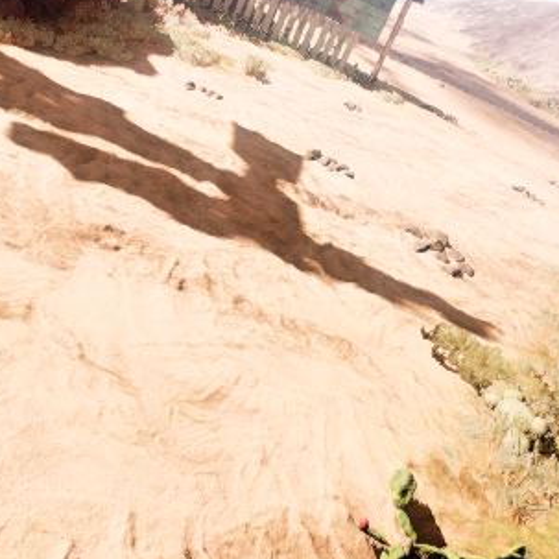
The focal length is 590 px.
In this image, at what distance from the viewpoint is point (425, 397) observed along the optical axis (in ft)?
12.2

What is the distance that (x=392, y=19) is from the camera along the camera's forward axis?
168 feet

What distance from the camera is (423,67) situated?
77.8ft

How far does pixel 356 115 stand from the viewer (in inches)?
391

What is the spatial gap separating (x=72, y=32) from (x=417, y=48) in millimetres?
30559

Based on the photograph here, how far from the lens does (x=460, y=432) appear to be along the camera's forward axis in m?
3.57

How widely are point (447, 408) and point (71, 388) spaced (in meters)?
2.18

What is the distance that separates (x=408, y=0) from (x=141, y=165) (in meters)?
10.2

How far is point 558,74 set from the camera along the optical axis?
4445 centimetres

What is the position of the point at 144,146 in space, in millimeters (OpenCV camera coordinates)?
(-1189, -1212, 5197)

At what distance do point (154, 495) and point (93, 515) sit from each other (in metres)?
0.24

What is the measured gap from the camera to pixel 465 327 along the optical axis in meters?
4.78

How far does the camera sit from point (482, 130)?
14594 millimetres

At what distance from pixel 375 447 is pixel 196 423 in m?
0.96

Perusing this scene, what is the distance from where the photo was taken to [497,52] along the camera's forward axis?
50906mm

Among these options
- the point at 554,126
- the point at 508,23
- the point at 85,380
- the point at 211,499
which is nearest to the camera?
the point at 211,499

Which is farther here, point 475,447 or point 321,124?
point 321,124

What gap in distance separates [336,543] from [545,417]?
2098mm

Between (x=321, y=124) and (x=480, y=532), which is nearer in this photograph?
(x=480, y=532)

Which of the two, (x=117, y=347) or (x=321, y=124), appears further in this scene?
(x=321, y=124)

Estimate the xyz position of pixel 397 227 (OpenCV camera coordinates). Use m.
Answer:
(1.24, -0.57, 6.06)

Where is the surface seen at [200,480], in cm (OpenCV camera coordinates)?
(-32, 80, 264)

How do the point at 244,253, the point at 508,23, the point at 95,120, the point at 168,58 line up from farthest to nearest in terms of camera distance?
the point at 508,23, the point at 168,58, the point at 95,120, the point at 244,253
